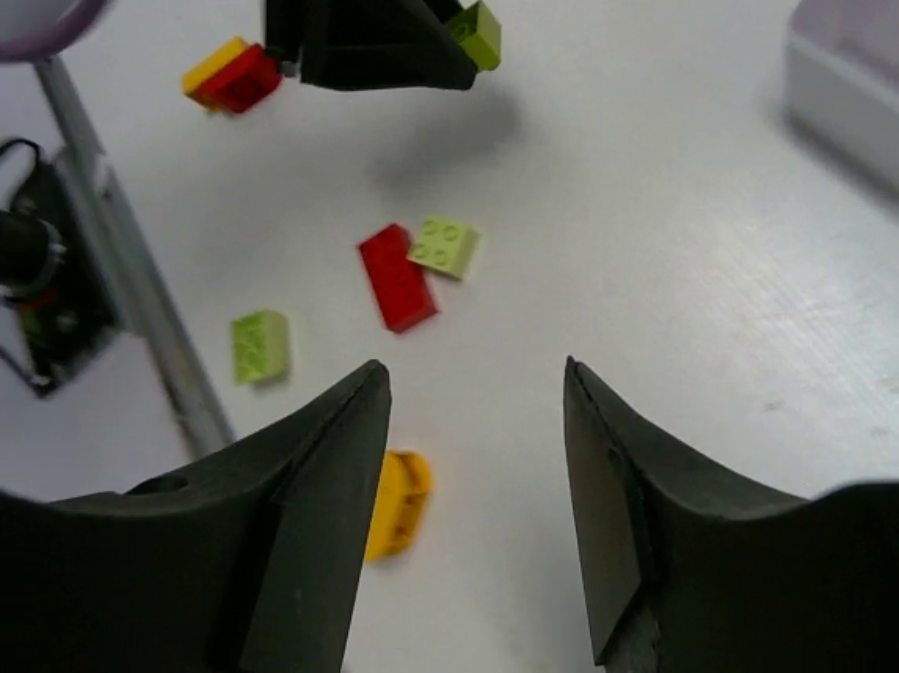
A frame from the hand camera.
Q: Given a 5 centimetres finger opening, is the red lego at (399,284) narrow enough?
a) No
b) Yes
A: b)
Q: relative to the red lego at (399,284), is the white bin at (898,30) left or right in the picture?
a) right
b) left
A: a)
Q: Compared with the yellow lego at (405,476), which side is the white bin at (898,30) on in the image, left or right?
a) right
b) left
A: a)
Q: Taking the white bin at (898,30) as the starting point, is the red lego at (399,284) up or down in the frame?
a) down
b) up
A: a)
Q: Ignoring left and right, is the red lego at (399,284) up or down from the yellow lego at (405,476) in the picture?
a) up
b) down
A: a)
